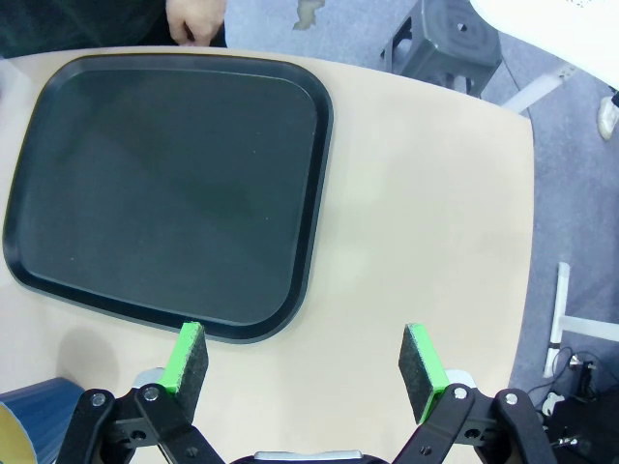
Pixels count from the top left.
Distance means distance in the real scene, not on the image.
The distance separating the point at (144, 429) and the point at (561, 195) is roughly one thousand five hundred ninety-seven millimetres.
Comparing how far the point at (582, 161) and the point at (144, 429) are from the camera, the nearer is the point at (144, 429).
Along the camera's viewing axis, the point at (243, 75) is three hundred sixteen millimetres out.
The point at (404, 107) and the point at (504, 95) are one thousand two hundred fifty-seven millimetres apart.
